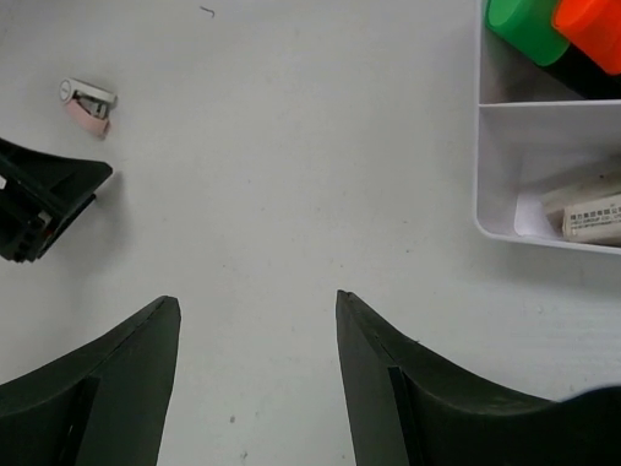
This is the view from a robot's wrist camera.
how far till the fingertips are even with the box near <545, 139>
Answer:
89 mm
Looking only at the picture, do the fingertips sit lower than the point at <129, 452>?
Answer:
no
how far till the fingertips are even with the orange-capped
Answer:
77 mm
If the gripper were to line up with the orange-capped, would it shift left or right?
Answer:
right
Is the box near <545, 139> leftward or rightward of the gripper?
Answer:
right
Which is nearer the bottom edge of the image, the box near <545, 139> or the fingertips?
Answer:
the fingertips
